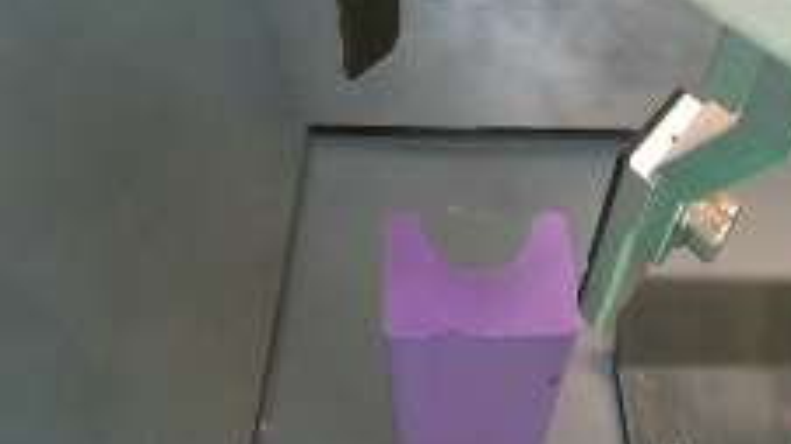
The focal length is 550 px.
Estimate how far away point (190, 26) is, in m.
0.342
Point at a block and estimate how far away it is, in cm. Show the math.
Position in the image: (477, 361)
Edges: (393, 375), (561, 375)
Size in the image = 561 − 393 = 168 px
Actual size ≈ 5.4 cm
Depth = focal length × actual size / size in the image = 550 × 5.4 / 168 = 17.7 cm
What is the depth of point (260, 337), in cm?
31.9
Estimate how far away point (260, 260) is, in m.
0.334
